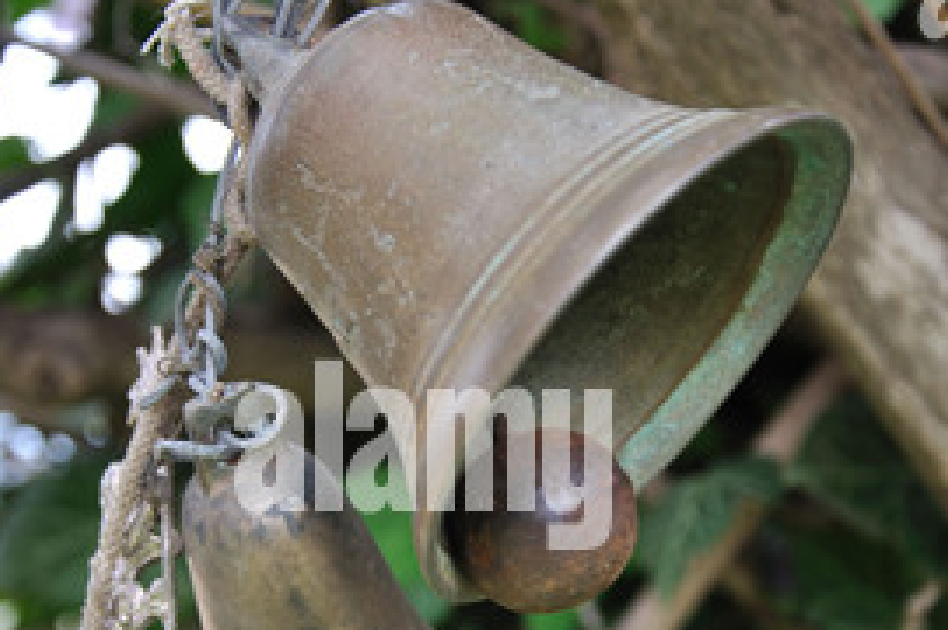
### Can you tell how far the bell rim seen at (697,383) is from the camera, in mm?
475 mm

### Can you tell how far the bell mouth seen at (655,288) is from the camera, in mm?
483 mm

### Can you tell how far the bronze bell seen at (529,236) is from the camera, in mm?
419 mm

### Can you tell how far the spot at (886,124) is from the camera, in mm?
608 mm

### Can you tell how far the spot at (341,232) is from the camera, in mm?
444 mm

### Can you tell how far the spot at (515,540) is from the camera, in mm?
426 mm

